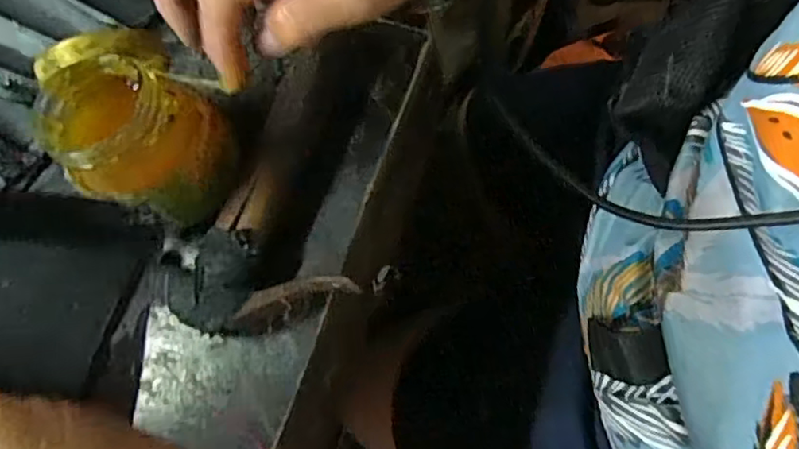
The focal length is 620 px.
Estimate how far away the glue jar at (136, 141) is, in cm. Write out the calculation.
Edge pixels: (35, 136), (235, 137)
Actual size ≈ 9.5 cm
Size in the image = √((235 − 35)² + (137 − 136)²) = 200 px
Distance from the camera = focal length × actual size / size in the image = 620 × 9.5 / 200 = 29.4 cm
